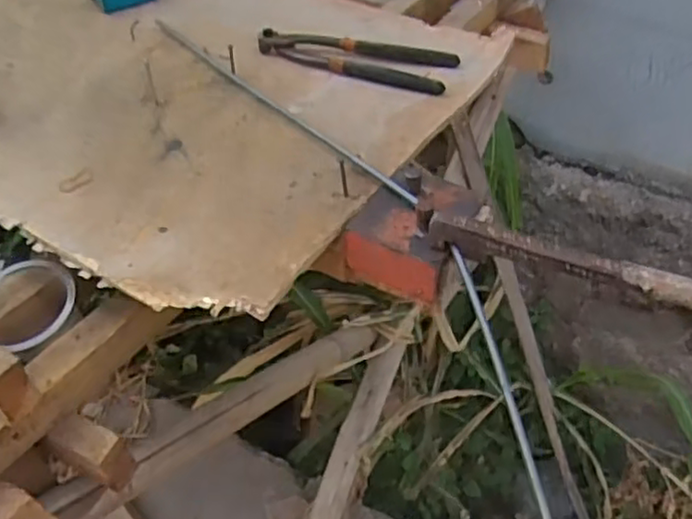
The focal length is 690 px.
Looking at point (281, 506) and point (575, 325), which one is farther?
point (575, 325)

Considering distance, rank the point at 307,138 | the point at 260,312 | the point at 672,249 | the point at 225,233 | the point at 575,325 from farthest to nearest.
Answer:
the point at 575,325 → the point at 672,249 → the point at 307,138 → the point at 225,233 → the point at 260,312

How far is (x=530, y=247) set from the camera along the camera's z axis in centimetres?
51.7

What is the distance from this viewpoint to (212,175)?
649 mm

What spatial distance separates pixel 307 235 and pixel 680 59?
3.194 feet

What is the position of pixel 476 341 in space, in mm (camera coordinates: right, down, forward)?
(309, 194, 1629)

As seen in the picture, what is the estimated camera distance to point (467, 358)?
5.312 ft

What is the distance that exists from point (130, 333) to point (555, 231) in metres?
1.106

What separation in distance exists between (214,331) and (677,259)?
1.525 meters

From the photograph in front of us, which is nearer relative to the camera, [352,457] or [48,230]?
[48,230]

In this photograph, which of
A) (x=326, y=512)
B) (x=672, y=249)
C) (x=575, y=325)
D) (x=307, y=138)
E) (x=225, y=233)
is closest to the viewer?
(x=225, y=233)

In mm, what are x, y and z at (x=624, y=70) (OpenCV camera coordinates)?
(531, -361, 1305)

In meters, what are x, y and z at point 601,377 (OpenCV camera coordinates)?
(0.644, 0.296, 1.720)

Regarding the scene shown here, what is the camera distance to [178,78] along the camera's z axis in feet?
2.468

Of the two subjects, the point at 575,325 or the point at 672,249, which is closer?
the point at 672,249

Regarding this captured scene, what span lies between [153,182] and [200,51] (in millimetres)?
221

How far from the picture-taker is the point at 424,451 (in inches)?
65.24

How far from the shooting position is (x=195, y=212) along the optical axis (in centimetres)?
61.7

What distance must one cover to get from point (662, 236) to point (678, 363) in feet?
1.172

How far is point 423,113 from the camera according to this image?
0.692 metres

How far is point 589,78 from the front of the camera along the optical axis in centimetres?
135.1

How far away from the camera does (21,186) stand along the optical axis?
2.112 feet

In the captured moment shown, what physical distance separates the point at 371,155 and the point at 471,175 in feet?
2.043
